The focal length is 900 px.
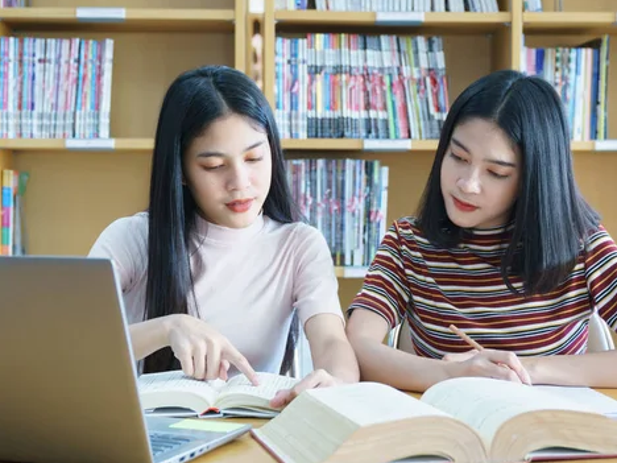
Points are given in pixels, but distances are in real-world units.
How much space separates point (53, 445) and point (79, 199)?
2.05m

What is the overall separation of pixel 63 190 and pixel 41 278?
211cm

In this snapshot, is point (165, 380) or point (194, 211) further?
point (194, 211)

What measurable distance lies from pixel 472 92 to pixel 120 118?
1.44 meters

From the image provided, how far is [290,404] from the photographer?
2.99 ft

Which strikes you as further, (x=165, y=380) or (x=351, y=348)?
(x=351, y=348)

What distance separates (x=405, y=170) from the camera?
107 inches

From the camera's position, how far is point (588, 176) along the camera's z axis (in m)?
2.74

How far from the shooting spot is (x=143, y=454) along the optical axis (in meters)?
0.71

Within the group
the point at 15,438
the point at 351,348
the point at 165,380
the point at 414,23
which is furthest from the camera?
the point at 414,23

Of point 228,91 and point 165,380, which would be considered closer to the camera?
point 165,380

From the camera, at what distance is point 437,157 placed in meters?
1.57

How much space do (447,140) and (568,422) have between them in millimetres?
815

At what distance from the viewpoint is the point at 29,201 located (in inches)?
106

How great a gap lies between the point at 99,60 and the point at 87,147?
0.27m

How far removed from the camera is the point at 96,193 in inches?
107

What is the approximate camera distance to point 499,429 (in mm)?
774

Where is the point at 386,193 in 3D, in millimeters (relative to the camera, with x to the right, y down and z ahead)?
(228, -111, 2604)

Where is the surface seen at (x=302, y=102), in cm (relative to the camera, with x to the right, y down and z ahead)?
(-2, -35, 245)

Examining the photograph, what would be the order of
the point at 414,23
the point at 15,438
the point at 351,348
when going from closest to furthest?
the point at 15,438 < the point at 351,348 < the point at 414,23

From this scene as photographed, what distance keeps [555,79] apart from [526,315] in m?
1.20

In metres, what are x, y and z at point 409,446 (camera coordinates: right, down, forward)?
(0.08, 0.18, 0.75)

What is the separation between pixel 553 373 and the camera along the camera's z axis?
123 cm
